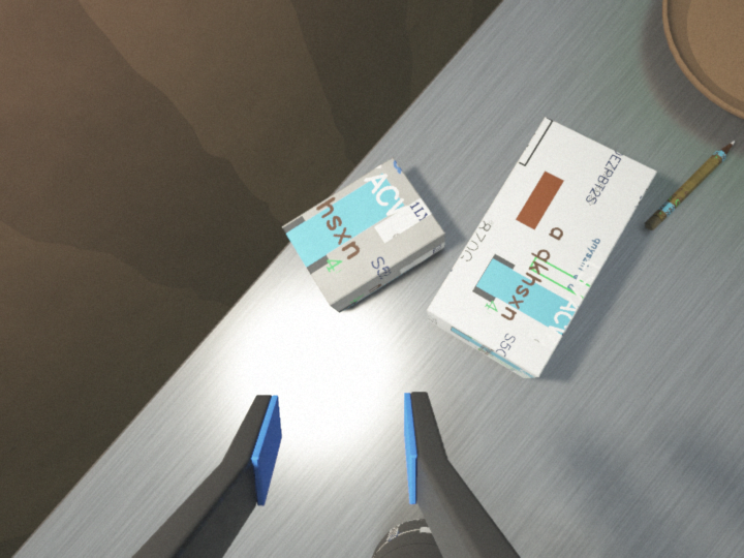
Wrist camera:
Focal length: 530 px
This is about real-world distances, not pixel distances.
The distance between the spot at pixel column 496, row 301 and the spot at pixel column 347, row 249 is 0.10 metres.
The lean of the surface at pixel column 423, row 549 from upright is 0°.
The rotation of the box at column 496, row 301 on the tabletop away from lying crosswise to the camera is 58°.
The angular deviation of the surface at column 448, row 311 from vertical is 90°.
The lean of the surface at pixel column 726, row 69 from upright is 90°.
